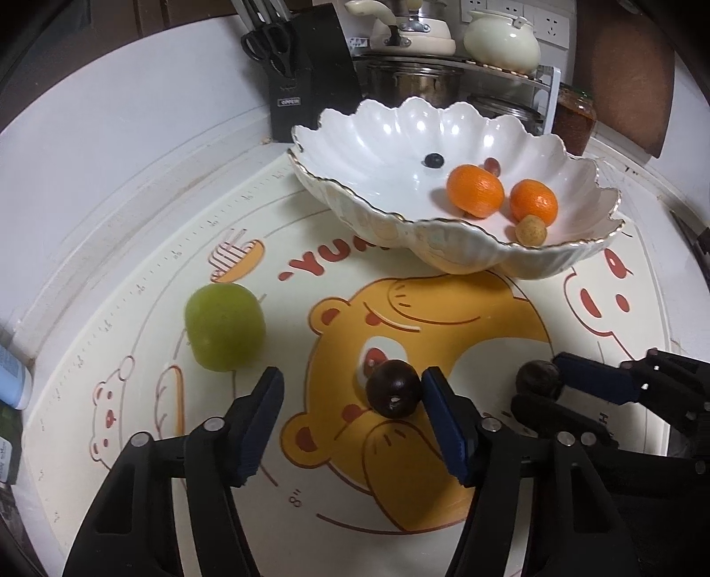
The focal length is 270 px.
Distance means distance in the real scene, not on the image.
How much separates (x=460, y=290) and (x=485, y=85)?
2.044ft

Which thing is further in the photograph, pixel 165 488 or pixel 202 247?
pixel 202 247

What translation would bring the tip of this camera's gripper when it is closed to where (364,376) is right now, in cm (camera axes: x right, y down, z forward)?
(0.7, 0.5, 1.1)

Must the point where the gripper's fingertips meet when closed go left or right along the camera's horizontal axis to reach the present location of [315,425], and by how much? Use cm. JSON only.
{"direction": "left", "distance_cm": 1.8}

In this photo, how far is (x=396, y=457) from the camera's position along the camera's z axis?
114mm

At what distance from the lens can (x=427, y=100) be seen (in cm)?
40.2

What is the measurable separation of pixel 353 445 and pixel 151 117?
1.359ft

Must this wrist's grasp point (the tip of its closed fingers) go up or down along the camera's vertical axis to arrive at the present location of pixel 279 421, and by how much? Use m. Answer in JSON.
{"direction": "down", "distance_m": 0.028}

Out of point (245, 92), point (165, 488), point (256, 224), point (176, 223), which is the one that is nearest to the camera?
point (165, 488)

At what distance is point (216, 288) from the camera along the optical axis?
0.424 ft

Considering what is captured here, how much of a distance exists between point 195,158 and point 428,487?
1.427 feet

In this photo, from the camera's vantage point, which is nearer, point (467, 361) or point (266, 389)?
point (266, 389)

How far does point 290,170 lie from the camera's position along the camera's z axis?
0.299 m

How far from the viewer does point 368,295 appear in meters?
0.175

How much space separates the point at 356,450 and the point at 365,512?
0.032 metres

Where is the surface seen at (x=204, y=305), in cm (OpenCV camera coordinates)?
(-7.3, 0.2, 12.1)

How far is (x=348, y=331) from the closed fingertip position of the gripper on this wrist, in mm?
34

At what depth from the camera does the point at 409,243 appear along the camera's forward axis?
13.3cm

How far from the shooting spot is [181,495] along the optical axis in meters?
0.100

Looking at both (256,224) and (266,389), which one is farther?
(256,224)

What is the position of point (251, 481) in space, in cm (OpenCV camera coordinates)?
(-5.1, 9.0, 10.9)

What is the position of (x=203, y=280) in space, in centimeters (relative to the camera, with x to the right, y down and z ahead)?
(-11.9, -1.7, 19.6)

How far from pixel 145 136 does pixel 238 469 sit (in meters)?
0.388

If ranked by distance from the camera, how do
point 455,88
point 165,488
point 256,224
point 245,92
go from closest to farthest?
point 165,488
point 256,224
point 245,92
point 455,88

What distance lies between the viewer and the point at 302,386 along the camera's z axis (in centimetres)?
14.0

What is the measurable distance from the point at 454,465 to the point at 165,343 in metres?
0.191

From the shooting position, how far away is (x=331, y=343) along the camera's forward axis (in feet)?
0.509
